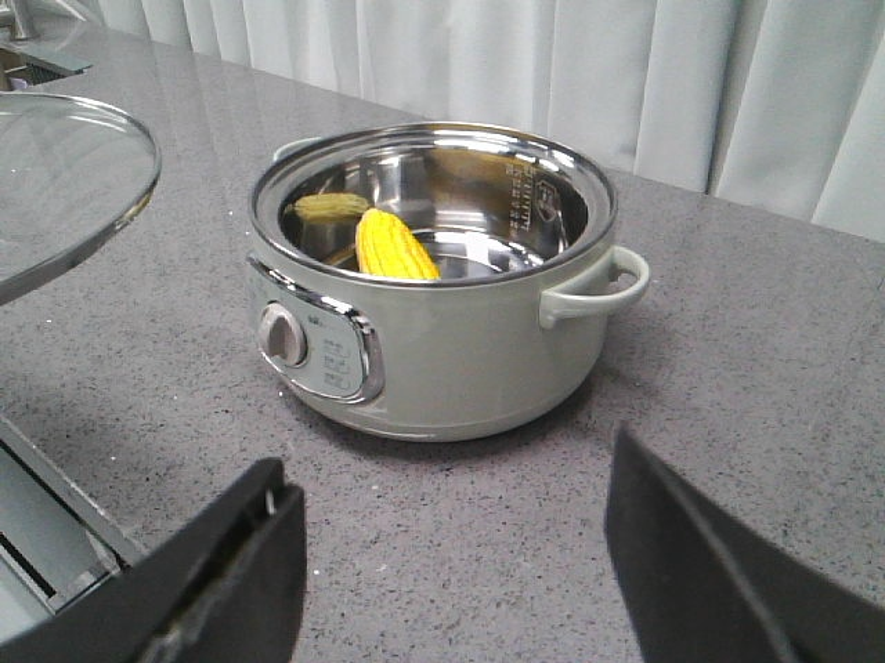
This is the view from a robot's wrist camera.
> How far left or right of the fingertips is the knob at x=281, y=334? (Unit: centimetres)
left by 9.6 centimetres
> After going 10 centimetres forward, am I still short of the knob at x=281, y=334?
yes
> Should you shift left or right to be lined up with the pot at x=465, y=355?
right
> Lateral offset, tool tip to the corn at x=318, y=207? (Unit: centimetres)
left by 9.3 centimetres
